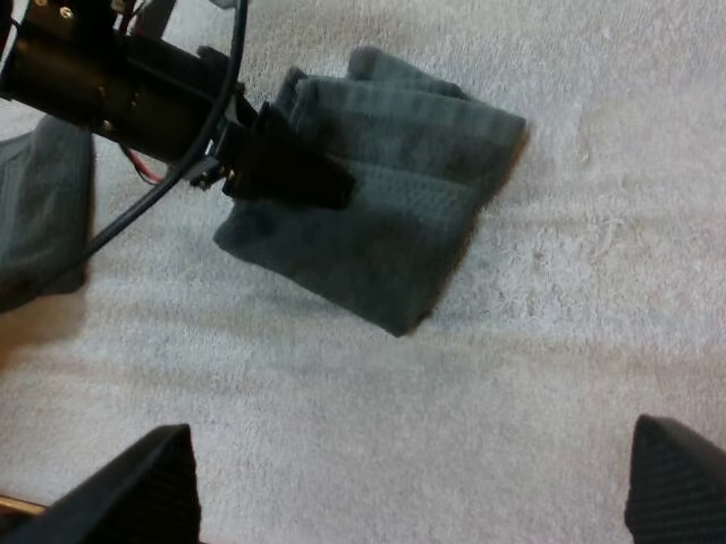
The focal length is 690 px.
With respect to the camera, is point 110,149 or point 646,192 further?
point 110,149

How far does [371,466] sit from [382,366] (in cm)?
5.7

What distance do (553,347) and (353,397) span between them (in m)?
0.121

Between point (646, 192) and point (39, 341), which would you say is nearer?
point (646, 192)

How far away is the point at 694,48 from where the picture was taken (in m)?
0.363

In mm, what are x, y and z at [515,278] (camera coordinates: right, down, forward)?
(79, -2, 379)

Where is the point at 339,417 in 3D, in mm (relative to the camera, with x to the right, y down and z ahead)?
(-19, 81, 412)

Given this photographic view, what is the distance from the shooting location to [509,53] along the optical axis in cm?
41.1

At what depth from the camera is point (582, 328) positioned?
1.174 ft

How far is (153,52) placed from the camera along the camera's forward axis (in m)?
0.323

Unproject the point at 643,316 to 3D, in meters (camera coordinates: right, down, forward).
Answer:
(0.135, 0.017, 0.346)

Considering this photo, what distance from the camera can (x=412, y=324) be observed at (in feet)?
1.304

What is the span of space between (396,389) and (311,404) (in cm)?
5.8

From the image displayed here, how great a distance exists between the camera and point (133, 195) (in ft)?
1.754

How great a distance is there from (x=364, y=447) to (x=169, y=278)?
7.80 inches

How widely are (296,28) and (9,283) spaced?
295mm

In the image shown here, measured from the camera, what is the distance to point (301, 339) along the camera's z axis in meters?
0.436

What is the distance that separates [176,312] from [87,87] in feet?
0.685

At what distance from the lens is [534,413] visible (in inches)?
14.18

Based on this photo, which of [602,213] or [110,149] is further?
[110,149]

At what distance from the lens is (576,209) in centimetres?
37.3
